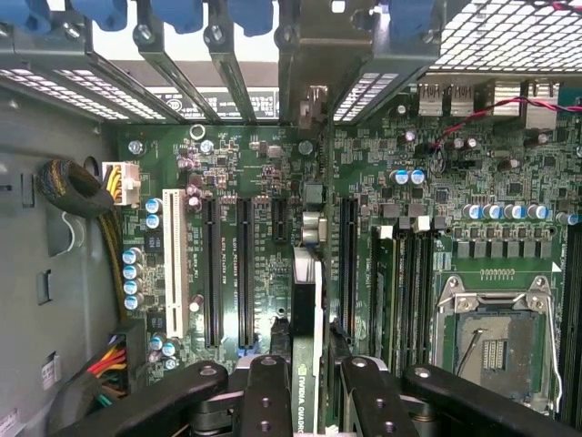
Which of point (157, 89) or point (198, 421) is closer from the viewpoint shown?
point (198, 421)

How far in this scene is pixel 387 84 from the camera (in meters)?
0.130

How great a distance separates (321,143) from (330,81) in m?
0.078

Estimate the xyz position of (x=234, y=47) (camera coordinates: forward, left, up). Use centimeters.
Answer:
(10.5, 1.7, 5.2)

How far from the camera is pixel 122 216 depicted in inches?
8.34

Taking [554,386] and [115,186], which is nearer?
[115,186]

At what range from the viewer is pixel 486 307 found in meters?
0.223

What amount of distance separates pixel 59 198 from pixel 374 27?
0.450ft

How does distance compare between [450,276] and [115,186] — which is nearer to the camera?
[115,186]

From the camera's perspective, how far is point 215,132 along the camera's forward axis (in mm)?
211

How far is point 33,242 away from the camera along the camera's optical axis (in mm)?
150

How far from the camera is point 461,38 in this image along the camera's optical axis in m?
0.134

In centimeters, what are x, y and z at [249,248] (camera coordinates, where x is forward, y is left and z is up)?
(21.6, 2.4, -1.6)

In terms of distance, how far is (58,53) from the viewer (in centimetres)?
10.3

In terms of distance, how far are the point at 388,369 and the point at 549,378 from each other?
10.5cm

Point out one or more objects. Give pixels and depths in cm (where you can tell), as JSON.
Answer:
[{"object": "gpu", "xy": [306, 337]}, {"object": "blue latches", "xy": [172, 14], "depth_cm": 9.3}, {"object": "motherboard", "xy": [273, 163], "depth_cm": 21.3}]

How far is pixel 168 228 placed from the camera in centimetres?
20.3

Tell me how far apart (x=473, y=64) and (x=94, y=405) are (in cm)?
24.6
